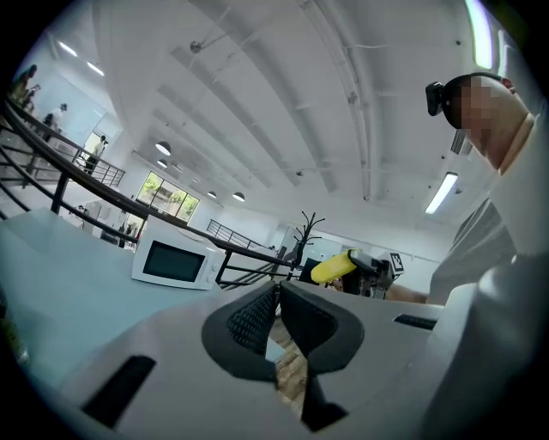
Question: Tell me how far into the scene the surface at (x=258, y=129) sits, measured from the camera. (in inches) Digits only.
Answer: 124.9

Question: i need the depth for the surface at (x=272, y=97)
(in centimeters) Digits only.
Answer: 209.3

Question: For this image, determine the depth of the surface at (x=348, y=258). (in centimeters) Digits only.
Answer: 26.1

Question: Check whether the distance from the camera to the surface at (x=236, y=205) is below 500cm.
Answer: no

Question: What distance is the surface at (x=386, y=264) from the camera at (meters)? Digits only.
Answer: 0.246

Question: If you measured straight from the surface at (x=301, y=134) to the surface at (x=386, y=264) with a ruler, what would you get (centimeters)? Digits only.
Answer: 295.5

